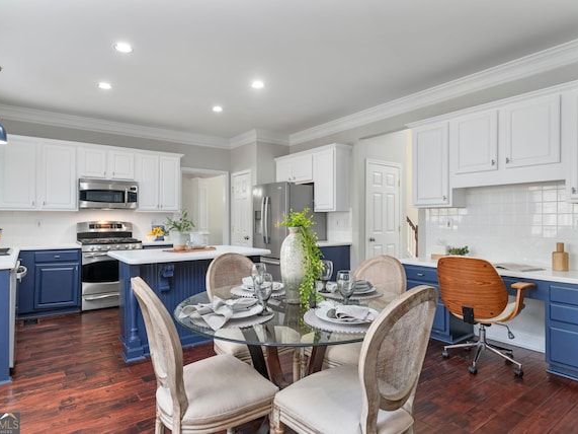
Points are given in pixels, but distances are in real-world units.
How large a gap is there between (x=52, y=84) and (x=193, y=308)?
134 inches

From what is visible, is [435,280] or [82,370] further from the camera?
[435,280]

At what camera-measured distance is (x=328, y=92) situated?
13.5 ft

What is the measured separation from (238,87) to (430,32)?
1986 mm

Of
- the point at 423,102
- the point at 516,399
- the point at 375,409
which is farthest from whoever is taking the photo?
the point at 423,102

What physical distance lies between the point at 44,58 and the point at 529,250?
470 cm

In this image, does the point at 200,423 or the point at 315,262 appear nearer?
the point at 200,423

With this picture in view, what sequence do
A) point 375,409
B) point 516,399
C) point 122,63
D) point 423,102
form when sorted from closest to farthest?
point 375,409, point 516,399, point 122,63, point 423,102

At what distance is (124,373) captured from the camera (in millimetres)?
2720

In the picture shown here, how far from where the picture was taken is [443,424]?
6.86 ft

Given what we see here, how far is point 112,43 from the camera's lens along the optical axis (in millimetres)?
2888

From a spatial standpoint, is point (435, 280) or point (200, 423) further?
point (435, 280)

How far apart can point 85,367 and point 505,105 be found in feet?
13.6

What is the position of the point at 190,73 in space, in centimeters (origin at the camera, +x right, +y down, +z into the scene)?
(-97, -141, 352)

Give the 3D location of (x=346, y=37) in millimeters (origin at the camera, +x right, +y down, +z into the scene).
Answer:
(458, -1432, 2871)

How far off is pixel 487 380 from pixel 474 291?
641mm

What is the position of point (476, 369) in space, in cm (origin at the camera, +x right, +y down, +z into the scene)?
(144, 118, 281)

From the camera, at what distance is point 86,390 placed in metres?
2.43

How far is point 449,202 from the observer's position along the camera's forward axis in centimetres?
362

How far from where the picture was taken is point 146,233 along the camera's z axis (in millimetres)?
5558

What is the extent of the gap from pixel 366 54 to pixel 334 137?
7.01 ft

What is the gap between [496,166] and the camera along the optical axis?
324 centimetres

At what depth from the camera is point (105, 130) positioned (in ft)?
17.0
